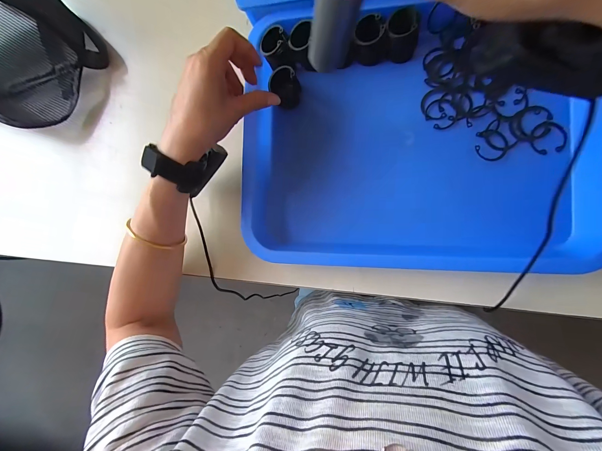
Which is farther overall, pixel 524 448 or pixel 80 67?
pixel 80 67

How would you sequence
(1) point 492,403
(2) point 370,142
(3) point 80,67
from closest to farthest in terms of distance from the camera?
1. (1) point 492,403
2. (2) point 370,142
3. (3) point 80,67

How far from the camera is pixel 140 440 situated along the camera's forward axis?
201mm

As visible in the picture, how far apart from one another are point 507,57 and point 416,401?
20.9 centimetres

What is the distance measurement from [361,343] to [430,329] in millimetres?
65

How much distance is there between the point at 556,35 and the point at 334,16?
150 millimetres

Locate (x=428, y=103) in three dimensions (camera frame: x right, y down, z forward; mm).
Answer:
(149, -143, 317)

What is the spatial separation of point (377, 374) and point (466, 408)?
0.190ft

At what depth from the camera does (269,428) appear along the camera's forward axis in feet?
0.602

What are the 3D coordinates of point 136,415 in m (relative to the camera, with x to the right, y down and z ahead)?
(-0.132, 0.151, 0.216)

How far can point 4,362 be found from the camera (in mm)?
1445

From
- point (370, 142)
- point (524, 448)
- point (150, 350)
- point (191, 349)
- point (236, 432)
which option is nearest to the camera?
point (524, 448)

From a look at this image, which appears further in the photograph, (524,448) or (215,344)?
(215,344)

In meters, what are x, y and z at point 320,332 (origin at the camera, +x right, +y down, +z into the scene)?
(0.018, 0.100, 0.252)

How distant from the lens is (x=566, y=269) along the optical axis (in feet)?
0.936

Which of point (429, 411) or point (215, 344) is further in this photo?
point (215, 344)

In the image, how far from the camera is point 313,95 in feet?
1.120

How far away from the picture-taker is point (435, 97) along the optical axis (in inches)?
12.46

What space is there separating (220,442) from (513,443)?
0.617 feet

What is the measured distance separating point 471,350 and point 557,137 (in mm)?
261

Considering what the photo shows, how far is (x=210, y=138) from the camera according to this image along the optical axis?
0.272m

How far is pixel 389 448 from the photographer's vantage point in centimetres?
15.3

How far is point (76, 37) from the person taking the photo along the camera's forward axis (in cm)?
37.4
